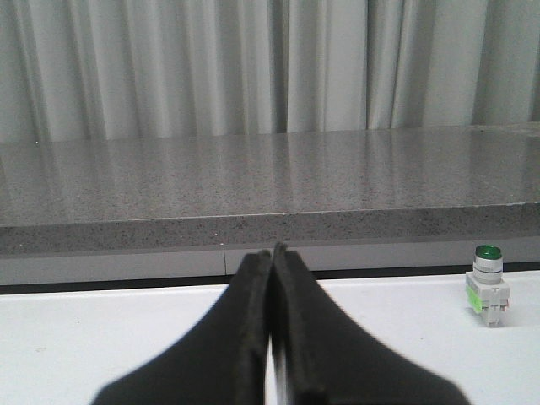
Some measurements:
Input: What's the distance from my viewpoint to the spot at (515, 387)? No need to be exact.
Output: 36 cm.
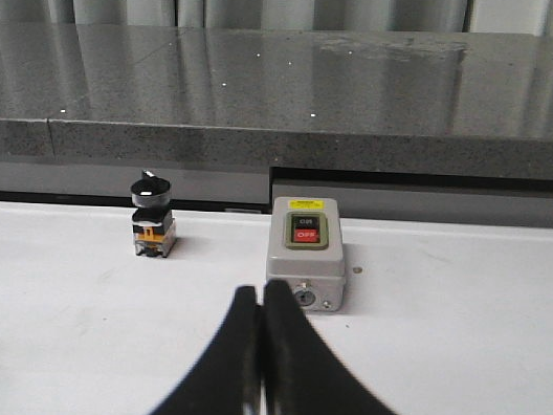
Input: What's the distance from my viewpoint to the spot at (19, 126)? No need to be exact.
Output: 50 cm.
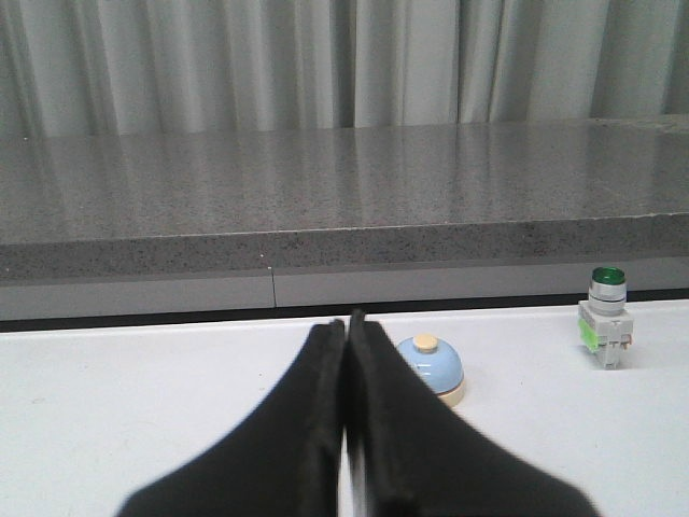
Input: What's the distance from my viewpoint to the spot at (658, 259)? No need to be exact.
Output: 53 cm.
